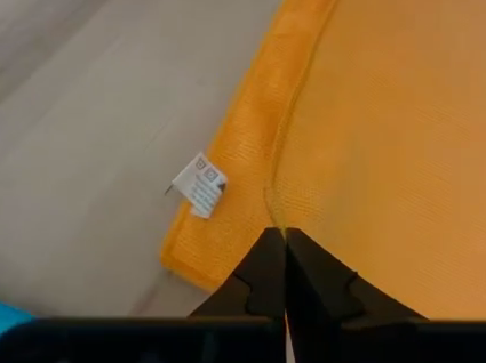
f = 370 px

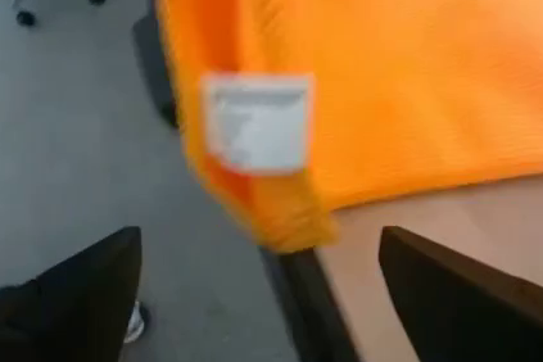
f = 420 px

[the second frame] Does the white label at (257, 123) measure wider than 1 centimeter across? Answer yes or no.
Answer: yes
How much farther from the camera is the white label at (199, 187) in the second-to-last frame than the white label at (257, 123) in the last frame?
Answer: 8.2 centimeters
